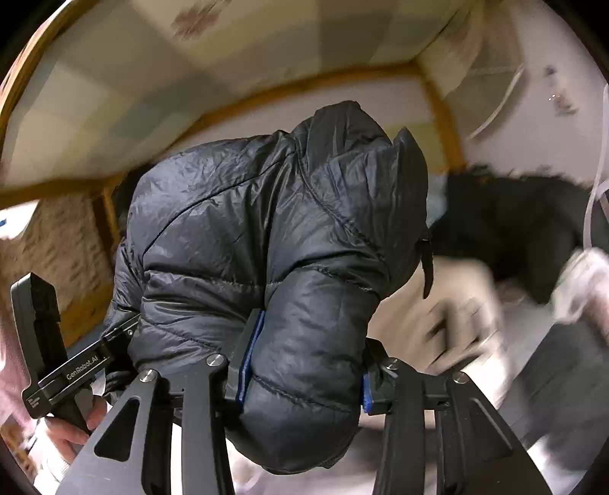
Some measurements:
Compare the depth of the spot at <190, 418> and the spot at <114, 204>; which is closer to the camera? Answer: spot at <190, 418>
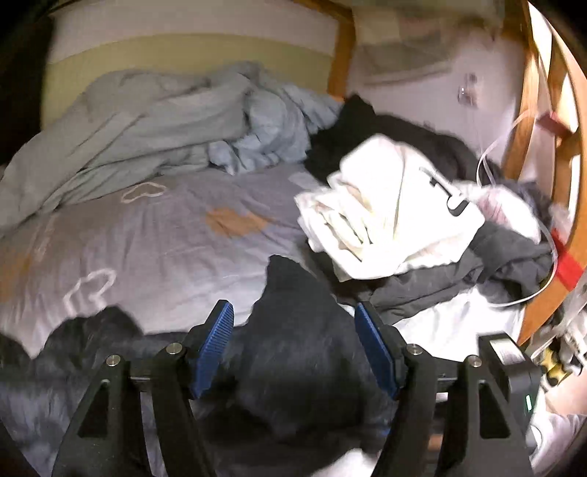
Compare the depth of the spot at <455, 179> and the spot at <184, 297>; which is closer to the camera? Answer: spot at <184, 297>
